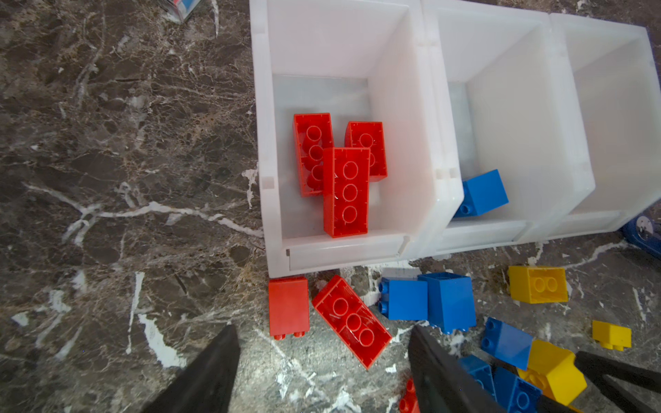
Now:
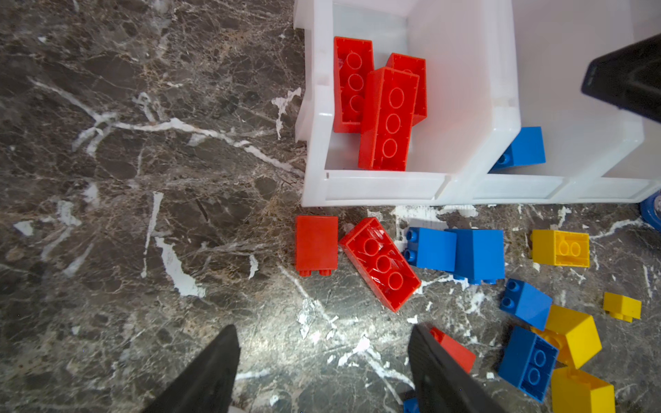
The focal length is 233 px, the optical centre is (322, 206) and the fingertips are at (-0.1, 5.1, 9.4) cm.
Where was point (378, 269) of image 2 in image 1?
[349, 327]
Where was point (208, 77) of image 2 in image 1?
[182, 160]
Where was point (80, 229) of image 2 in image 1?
[70, 314]
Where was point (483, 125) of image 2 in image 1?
[429, 194]
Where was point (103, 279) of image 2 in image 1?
[91, 359]
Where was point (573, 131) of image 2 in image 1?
[531, 176]
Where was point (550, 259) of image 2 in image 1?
[526, 297]
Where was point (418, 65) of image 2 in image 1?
[375, 128]
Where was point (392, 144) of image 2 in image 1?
[351, 210]
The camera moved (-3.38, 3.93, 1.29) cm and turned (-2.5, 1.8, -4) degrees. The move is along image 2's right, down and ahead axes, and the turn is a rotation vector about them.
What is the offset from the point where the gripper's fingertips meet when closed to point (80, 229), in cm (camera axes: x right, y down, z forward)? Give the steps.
Same point in image 1: (70, 314)
Lens distortion: small, but non-square pixels can throw off triangulation
Estimated depth ≈ 15.3 cm
Right of the camera = (x − centre x) × depth / focal length = (80 − 322) × 15.3 / 233 = -15.9 cm
Down from the camera = (y − centre y) × depth / focal length = (229 − 206) × 15.3 / 233 = 1.5 cm
Offset = (right, down, depth) − fingertips = (-15.9, 1.5, 15.3) − (-0.1, 5.1, 9.4) = (-15.8, -3.6, 5.9) cm
Between the fingers? no
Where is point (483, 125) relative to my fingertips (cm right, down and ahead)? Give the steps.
Same point in image 1: (429, 194)
Lens distortion: small
Corrected for the turn = (429, 194) rotated by (2.5, -1.8, 4) degrees = (421, 191)
Parallax in y = 191 − 125 = 66 px
Pixels from centre = 191 − 206 = -15 px
Depth = (focal length × move down − pixels from centre × move ahead) / parallax = (233 × 3.93 − (-15) × 1.29) / 66 = (915.69 − (-19.35)) / 66 = 935.04 / 66 = 14.2 cm
Right of the camera ≈ 9.9 cm
Down from the camera ≈ -4.6 cm
Offset = (right, down, depth) − fingertips = (9.9, -4.6, 14.2) − (-0.1, 5.1, 9.4) = (10.0, -9.7, 4.8) cm
Between the fingers? no
